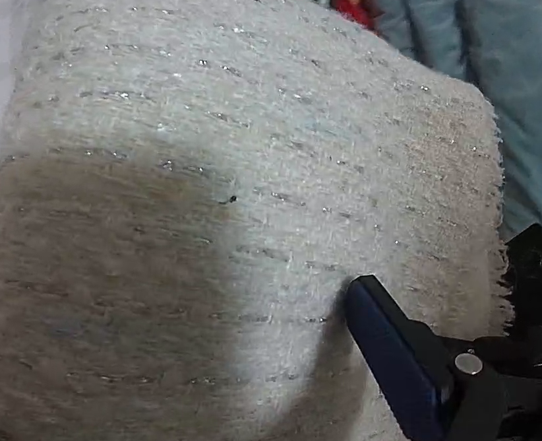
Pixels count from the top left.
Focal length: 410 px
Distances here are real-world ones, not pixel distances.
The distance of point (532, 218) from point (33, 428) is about 69.3 centimetres.
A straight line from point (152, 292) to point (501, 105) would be 63.3 centimetres long.
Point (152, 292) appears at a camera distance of 8.4 centimetres.
